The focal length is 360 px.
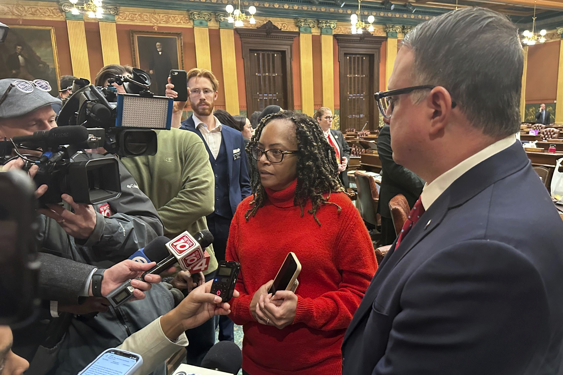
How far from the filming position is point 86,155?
3.66 feet

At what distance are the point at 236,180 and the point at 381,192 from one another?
1.39 metres

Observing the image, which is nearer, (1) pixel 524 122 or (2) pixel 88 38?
(2) pixel 88 38

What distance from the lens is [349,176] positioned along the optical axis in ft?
20.0

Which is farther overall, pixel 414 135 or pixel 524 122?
pixel 524 122

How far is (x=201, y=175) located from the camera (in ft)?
6.64

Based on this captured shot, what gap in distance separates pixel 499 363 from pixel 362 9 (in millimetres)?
13015

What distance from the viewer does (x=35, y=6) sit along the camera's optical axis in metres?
8.77

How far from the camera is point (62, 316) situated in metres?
1.05

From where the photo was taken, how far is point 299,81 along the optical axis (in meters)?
11.6

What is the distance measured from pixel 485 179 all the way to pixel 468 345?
11.9 inches

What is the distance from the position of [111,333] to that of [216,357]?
0.38 metres

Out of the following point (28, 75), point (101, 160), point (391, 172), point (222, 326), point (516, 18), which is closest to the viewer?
point (101, 160)

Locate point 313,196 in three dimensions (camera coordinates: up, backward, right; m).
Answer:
(-0.03, -1.36, 0.12)

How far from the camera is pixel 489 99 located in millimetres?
690

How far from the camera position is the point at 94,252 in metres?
1.18

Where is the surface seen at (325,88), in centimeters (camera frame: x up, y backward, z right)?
(330, -1187, 146)

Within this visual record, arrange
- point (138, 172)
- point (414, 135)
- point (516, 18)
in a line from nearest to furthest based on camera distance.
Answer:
point (414, 135) < point (138, 172) < point (516, 18)

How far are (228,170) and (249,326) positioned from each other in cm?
137

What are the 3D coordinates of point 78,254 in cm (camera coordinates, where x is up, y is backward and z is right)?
(-22, -115, -65)

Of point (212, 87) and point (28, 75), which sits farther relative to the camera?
point (28, 75)

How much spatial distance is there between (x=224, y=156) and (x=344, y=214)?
4.70 ft

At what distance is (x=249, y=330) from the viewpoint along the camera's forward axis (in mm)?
1354
